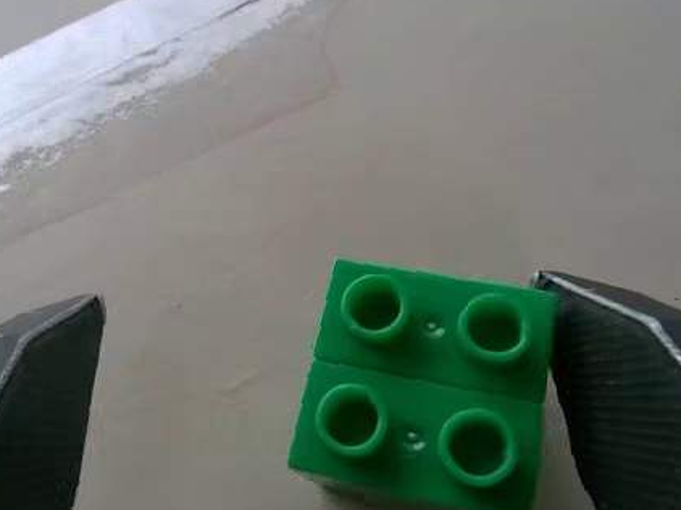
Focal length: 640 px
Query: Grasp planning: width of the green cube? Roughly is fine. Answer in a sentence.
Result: To fit around the green cube, the fingers should spread 31 mm.
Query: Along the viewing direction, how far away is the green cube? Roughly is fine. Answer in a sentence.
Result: The z-distance from the camera to the green cube is 88 mm.
